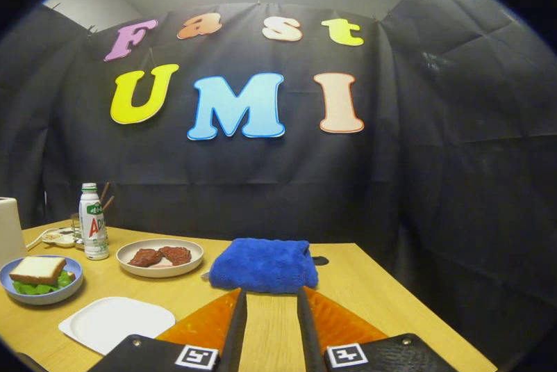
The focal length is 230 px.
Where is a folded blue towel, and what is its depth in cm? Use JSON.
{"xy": [264, 265], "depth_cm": 37.8}
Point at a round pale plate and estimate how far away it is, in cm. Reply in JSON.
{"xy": [160, 258], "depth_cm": 46.9}
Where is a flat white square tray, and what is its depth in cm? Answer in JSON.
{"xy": [115, 322], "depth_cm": 20.8}
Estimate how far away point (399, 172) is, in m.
0.739
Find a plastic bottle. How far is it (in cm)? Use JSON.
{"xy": [93, 222], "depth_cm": 40.5}
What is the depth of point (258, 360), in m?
0.194
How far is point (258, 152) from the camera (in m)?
0.740
